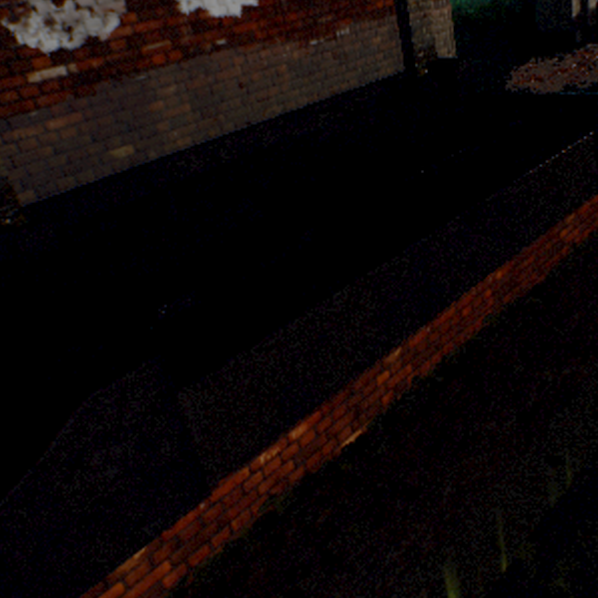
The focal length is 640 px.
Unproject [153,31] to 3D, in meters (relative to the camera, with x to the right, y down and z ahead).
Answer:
(-1.19, -2.29, 5.51)

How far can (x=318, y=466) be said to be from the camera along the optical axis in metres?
4.70

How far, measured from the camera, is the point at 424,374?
5.29 metres

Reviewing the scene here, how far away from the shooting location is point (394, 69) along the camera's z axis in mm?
7365

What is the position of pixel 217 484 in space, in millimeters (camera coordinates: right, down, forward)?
(-451, 1114, 4157)

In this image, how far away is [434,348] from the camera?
17.4 ft

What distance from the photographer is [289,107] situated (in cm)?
657

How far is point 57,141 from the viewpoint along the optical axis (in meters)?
5.28

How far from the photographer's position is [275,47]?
6.29 meters

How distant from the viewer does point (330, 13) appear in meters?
6.59

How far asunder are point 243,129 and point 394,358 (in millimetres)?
2753

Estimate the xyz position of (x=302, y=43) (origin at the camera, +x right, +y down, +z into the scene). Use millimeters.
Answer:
(69, -2647, 6467)

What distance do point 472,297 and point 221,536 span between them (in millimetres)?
2775

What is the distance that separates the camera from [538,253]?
6097 mm
